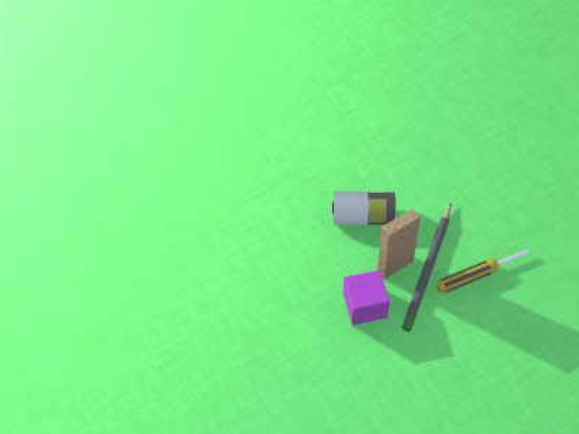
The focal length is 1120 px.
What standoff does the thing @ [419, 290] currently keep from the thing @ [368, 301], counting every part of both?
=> 1.6 cm
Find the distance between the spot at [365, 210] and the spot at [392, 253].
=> 6.4 cm
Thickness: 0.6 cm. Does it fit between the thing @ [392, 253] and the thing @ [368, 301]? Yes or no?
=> Yes
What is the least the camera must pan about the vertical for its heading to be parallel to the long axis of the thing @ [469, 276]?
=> 68 degrees
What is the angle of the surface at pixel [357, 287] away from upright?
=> 89 degrees
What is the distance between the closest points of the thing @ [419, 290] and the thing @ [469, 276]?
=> 0.9 cm
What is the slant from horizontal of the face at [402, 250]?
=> 90 degrees
